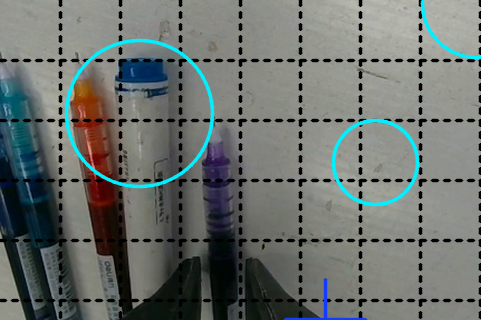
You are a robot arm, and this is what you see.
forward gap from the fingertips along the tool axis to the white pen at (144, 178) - 7 millimeters.
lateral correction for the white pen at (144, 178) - Left.
